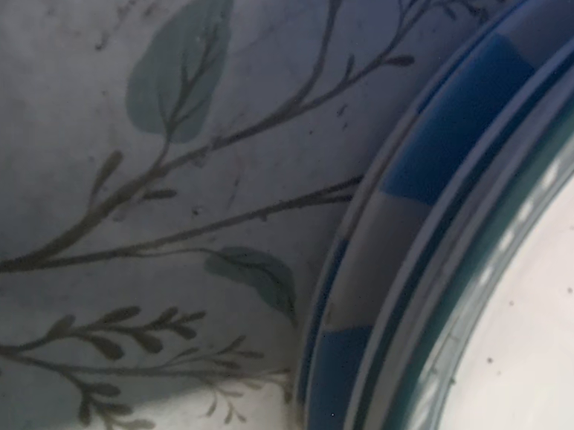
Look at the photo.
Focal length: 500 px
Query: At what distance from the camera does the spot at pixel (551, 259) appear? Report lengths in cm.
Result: Around 10.2 centimeters
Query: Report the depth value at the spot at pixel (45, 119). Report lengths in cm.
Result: Around 9.0 centimeters
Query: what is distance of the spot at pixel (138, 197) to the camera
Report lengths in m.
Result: Around 0.099 meters
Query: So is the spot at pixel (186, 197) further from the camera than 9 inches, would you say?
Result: No
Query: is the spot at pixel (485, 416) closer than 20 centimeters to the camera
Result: Yes
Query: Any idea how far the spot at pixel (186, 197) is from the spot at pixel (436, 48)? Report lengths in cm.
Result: Around 6.1 centimeters
